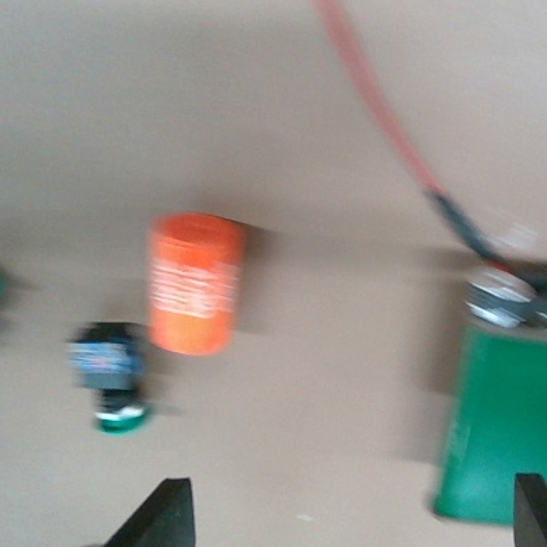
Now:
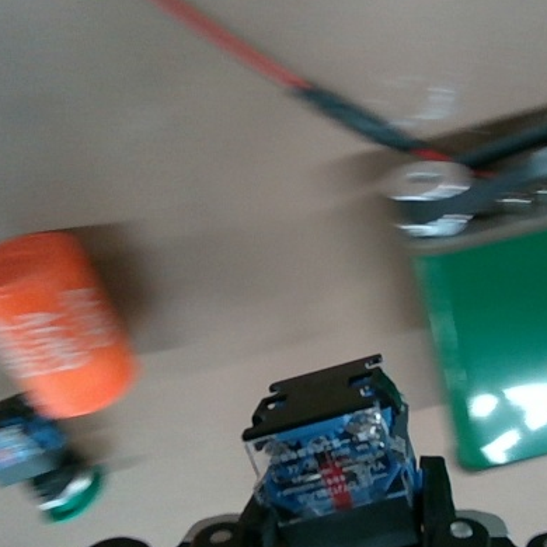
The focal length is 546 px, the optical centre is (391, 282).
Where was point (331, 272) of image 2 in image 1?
[396, 324]
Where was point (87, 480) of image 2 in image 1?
[139, 411]
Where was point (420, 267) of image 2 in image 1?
[470, 339]
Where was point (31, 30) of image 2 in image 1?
[288, 97]
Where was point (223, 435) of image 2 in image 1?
[255, 421]
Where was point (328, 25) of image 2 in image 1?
[470, 163]
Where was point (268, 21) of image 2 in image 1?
[434, 146]
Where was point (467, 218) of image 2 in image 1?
[520, 320]
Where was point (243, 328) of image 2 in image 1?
[313, 340]
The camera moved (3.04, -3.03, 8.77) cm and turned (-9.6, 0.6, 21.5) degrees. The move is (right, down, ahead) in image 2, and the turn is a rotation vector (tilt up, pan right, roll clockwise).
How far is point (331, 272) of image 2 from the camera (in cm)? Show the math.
Same point in image 1: (396, 324)
Lens distortion: small
Corrected for the turn = (396, 324) rotated by (9.6, -0.6, -21.5) degrees = (388, 231)
Parallax in x = 388 - 331 = 57 px
Pixels from centre = 388 - 391 = -3 px
Depth = (focal length * move right - pixels from centre * move ahead) / parallax = (546 * 3.04 - (-3) * 8.77) / 57 = (1659.84 - (-26.31)) / 57 = 1686.15 / 57 = 29.6 cm
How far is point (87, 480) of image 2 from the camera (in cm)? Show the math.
Same point in image 1: (139, 411)
Lens distortion: small
Corrected for the turn = (139, 411) rotated by (9.6, -0.6, -21.5) degrees = (188, 400)
Parallax in x = 188 - 87 = 101 px
Pixels from centre = 188 - 391 = -203 px
Depth = (focal length * move right - pixels from centre * move ahead) / parallax = (546 * 3.04 - (-203) * 8.77) / 101 = (1659.84 - (-1780.31)) / 101 = 3440.15 / 101 = 34.1 cm
